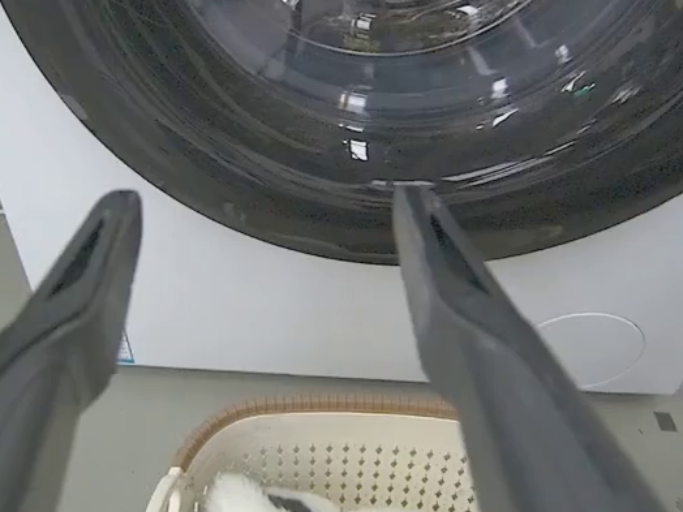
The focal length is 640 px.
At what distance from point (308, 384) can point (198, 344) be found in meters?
0.117

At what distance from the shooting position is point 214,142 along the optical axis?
40.6 centimetres

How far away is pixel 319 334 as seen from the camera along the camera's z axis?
1.946ft

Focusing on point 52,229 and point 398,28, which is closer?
point 398,28

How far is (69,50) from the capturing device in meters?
0.359

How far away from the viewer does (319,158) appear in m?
0.421

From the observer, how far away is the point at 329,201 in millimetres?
431

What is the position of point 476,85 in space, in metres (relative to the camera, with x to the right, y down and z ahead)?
(0.090, -0.115, 0.427)

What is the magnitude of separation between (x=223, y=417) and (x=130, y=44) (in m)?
0.263

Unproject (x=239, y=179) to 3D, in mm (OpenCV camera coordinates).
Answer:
(-70, -51, 422)

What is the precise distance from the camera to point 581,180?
409 mm

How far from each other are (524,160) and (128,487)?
1.449ft

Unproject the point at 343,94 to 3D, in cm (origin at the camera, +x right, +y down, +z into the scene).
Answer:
(0.1, -11.4, 44.2)

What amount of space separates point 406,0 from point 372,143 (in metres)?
0.099

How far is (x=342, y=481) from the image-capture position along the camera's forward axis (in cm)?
53.5

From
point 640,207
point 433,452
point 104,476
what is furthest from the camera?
point 104,476

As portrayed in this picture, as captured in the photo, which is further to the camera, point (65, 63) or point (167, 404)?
point (167, 404)

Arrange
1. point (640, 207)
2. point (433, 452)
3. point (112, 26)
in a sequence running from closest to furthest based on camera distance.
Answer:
point (112, 26) < point (640, 207) < point (433, 452)

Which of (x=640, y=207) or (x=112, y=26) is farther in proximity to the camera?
(x=640, y=207)

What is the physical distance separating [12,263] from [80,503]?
13.26 inches

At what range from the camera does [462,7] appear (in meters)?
0.414

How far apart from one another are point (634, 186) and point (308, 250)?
21.6 cm

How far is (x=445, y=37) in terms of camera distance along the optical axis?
42.5 cm
